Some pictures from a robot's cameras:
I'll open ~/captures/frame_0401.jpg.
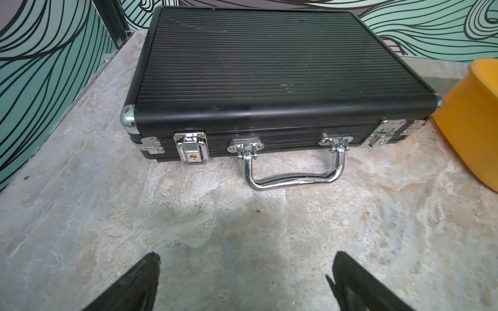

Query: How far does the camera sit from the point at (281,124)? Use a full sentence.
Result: From the lens, the point at (281,124) is about 0.152 m away.
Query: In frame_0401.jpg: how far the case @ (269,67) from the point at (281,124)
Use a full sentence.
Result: distance from the case @ (269,67) to the point at (281,124) is roughly 0.066 m
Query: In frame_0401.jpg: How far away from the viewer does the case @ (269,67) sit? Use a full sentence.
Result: The case @ (269,67) has a depth from the camera of 0.179 m.
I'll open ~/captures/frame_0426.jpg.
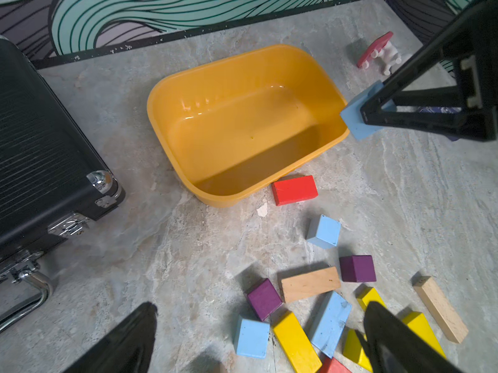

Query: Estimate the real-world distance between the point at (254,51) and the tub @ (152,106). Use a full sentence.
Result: The estimated distance from the tub @ (152,106) to the point at (254,51) is 0.156 m.
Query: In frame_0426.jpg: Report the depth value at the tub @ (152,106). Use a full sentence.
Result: Seen from the camera, the tub @ (152,106) lies at a depth of 0.243 m.
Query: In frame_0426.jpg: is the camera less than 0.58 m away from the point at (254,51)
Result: Yes.
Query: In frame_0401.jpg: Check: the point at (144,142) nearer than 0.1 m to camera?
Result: No.
